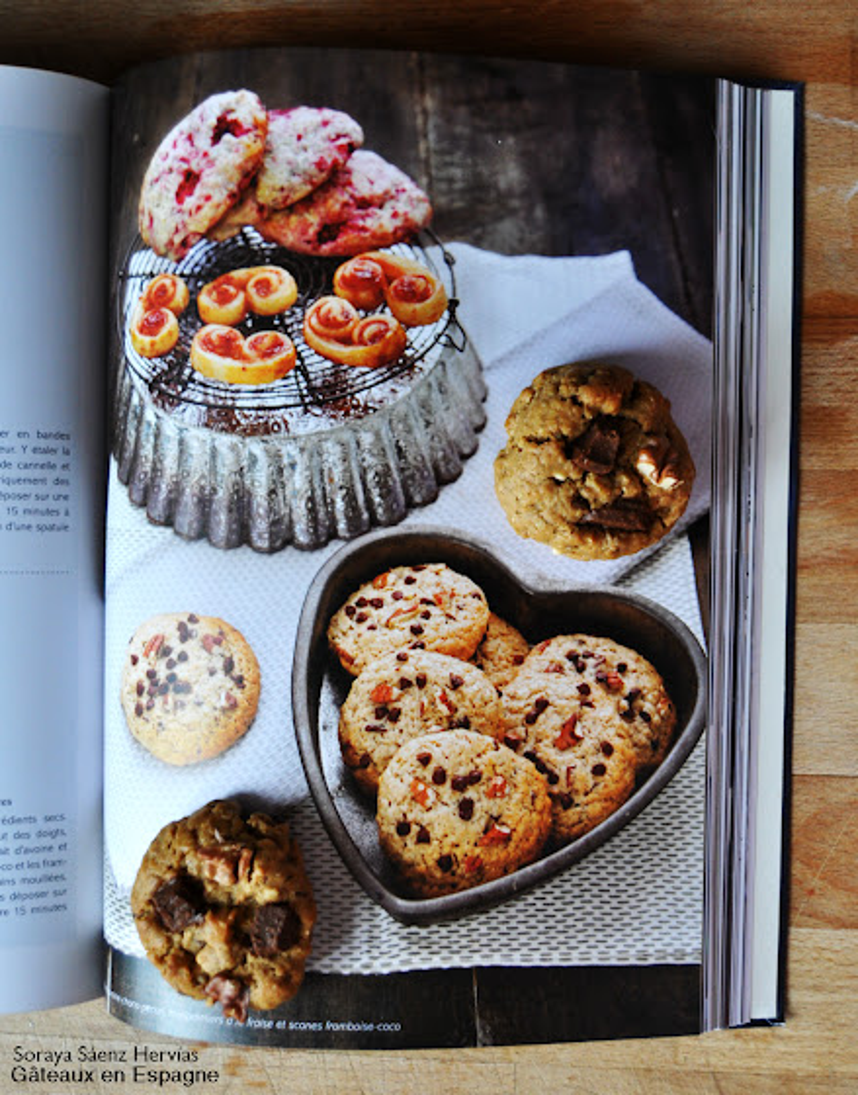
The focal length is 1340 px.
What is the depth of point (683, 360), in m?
0.344
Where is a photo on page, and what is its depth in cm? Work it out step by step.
Pixel: (403, 550)
Edge pixels: (403, 1043), (411, 57)
Size in pixels = √((411 - 403)² + (1043 - 57)²) = 986 px
Real size ≈ 25.0 cm
Depth = focal length × real size / size in pixels = 1340 × 25.0 / 986 = 34.0 cm
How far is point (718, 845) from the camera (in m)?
0.343
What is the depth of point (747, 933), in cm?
34.4
